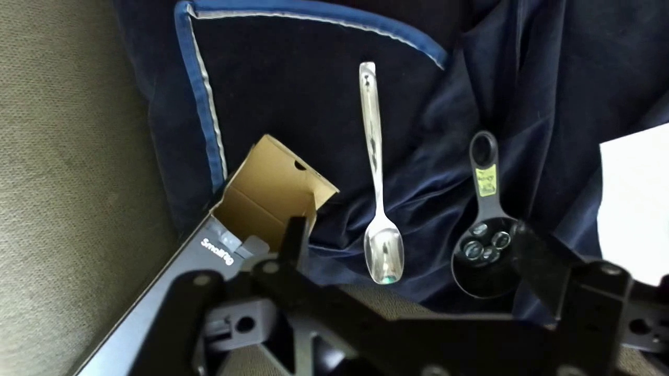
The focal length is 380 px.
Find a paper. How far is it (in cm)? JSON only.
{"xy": [632, 203], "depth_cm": 31.1}
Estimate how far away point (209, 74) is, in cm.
36.2
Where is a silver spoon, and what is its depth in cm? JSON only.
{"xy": [378, 172], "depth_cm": 35.4}
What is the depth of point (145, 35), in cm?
37.2
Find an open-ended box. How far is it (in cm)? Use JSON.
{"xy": [266, 194], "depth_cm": 37.0}
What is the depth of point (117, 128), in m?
0.44
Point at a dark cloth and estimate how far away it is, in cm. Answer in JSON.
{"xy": [303, 99], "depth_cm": 35.4}
